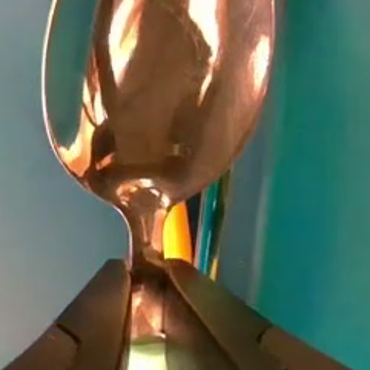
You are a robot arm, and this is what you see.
The photo places the spoon at pixel <158, 65> at a depth of nine centimetres.
The distance between the lens and the spot at <346, 250> is fourteen centimetres.
From where the picture was taken, the spot at <113, 249> is about fourteen centimetres away.
The spot at <164, 117> and the spot at <326, 315> sit about eight centimetres from each other.
